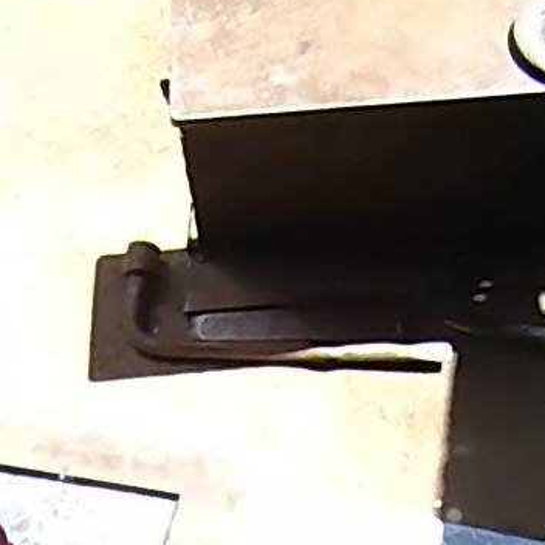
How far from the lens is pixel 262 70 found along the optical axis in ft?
1.880

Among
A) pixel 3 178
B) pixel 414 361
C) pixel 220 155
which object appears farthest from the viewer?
pixel 3 178

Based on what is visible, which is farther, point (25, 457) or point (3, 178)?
point (3, 178)

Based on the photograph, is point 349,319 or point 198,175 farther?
point 349,319

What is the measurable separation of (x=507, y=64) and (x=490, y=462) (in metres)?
0.312

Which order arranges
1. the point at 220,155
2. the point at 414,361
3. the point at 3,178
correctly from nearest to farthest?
the point at 220,155 → the point at 414,361 → the point at 3,178

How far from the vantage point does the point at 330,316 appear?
761 millimetres

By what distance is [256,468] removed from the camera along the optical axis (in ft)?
2.270

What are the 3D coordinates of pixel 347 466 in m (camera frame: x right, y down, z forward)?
(0.059, 0.151, 0.687)

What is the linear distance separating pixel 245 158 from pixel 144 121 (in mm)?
260

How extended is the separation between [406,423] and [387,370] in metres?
0.047

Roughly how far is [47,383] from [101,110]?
296 millimetres

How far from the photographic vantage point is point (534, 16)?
1.872ft

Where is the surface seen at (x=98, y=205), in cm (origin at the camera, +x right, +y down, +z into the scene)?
(-16.8, -6.5, 87.0)

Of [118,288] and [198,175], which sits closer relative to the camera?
[198,175]

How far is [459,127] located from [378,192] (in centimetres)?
8.5

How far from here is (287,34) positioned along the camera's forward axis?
586 millimetres

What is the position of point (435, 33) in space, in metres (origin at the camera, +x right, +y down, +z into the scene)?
(0.106, -0.155, 0.573)

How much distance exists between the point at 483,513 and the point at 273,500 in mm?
161

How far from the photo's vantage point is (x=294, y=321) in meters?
0.761

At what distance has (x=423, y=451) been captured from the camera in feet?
2.284

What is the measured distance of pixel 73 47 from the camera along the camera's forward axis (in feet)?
3.245

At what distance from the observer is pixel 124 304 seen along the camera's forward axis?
766 mm
